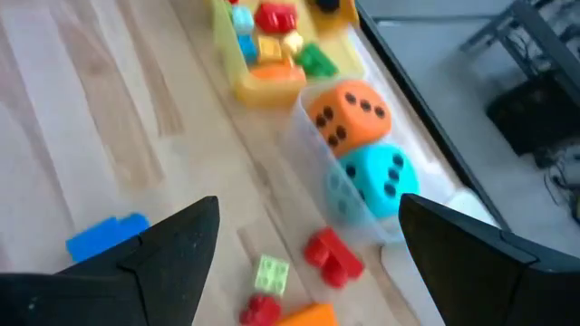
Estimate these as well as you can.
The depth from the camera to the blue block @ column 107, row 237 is 24.0 cm.
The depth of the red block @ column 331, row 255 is 32.5 cm.
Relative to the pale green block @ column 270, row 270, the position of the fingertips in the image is higher.
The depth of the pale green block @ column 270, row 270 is 29.6 cm.
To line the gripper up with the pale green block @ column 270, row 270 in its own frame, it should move 3.0 cm to the left and 15.1 cm down.
